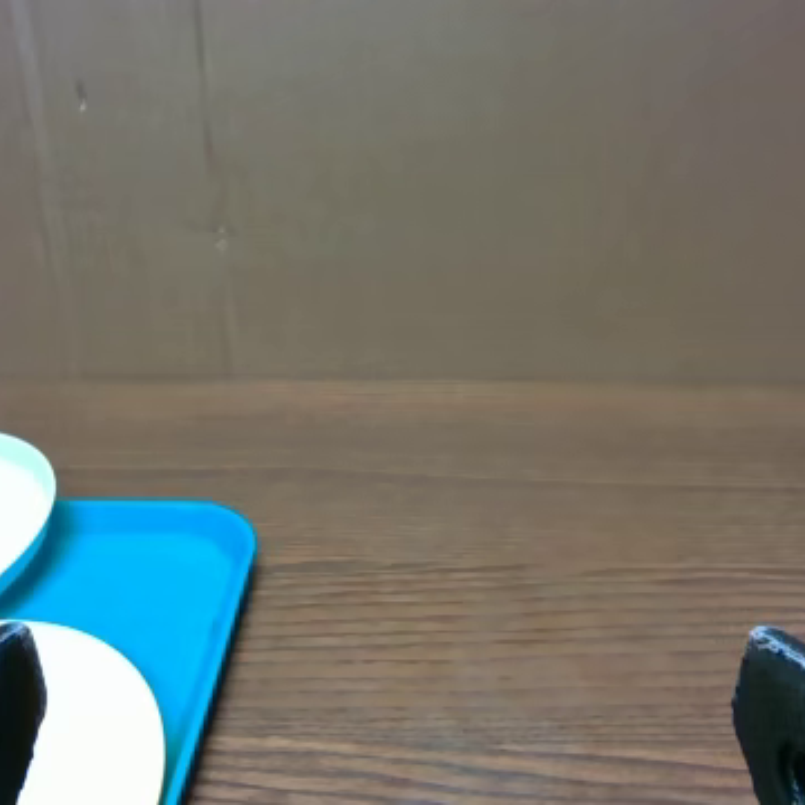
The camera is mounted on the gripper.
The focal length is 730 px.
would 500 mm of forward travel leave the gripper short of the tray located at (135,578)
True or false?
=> false
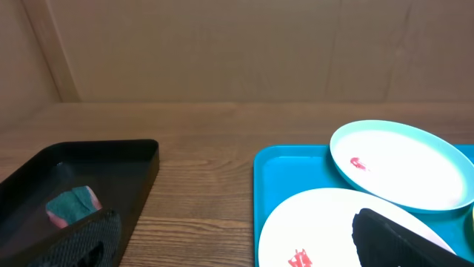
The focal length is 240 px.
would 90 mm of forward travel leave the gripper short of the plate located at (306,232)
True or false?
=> true
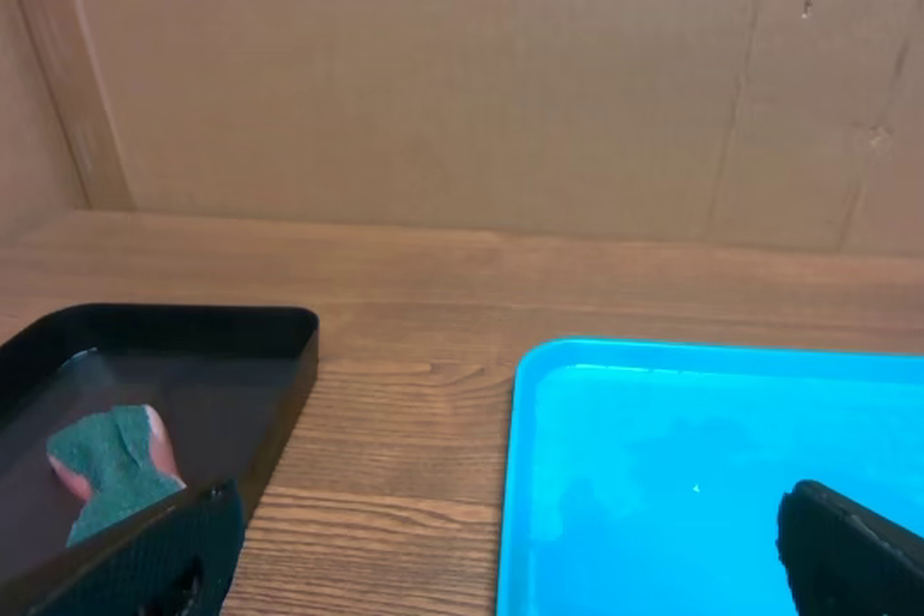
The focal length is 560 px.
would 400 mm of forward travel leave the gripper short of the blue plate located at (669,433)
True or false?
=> false
